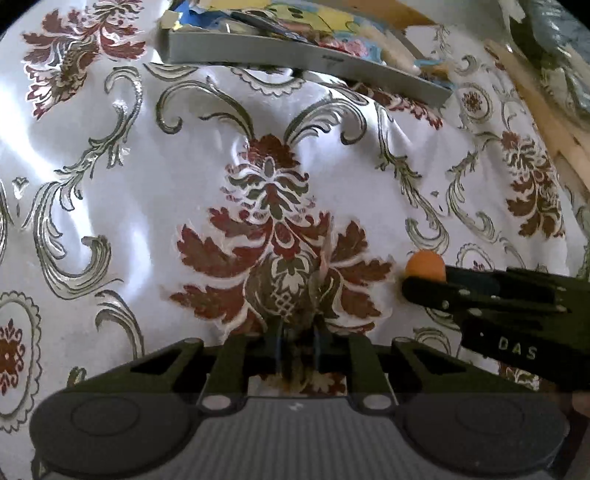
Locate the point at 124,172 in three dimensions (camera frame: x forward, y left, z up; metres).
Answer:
(0.160, 0.123, 0.060)

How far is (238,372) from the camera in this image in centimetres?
7.3

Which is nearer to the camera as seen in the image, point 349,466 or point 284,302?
point 349,466

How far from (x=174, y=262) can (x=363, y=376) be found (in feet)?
0.429

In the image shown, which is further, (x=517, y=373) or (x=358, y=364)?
(x=517, y=373)

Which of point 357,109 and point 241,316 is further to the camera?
point 357,109

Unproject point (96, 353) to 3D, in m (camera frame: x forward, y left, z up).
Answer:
(0.107, 0.104, -0.050)

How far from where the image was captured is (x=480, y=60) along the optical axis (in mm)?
298

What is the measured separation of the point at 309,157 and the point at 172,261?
129mm

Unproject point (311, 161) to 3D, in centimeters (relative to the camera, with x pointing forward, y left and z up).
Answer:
(21.0, -1.1, 7.6)

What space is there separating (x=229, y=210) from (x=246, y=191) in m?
0.020

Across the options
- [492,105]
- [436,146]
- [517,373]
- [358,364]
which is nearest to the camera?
[358,364]

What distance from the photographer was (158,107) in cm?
15.0

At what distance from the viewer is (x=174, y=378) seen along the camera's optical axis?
0.066 metres

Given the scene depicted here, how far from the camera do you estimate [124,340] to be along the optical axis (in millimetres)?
118

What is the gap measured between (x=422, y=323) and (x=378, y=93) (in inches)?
9.31

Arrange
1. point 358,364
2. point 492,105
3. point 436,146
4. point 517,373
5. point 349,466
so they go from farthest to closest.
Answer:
point 492,105
point 436,146
point 517,373
point 358,364
point 349,466

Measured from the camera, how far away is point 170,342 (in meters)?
0.131

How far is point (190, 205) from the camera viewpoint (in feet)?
0.565

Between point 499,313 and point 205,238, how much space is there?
0.175m

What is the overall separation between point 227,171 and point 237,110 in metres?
0.044

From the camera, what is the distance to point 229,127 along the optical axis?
179 mm

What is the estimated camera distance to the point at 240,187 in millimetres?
190
